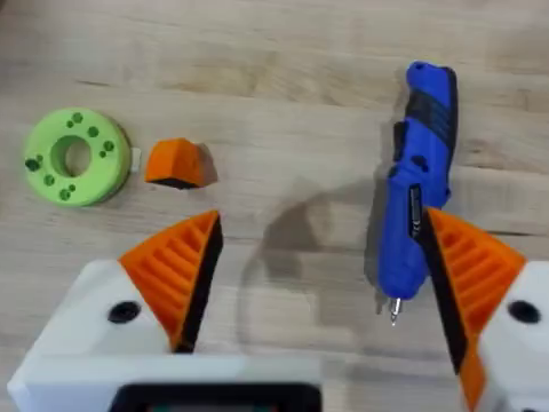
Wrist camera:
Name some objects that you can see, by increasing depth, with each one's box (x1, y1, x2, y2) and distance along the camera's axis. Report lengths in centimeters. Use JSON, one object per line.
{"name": "orange plastic block", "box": [145, 138, 205, 189], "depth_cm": 31.7}
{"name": "blue electric screwdriver", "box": [379, 62, 458, 325], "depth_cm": 35.4}
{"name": "green plastic ring", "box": [23, 108, 132, 206], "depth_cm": 37.2}

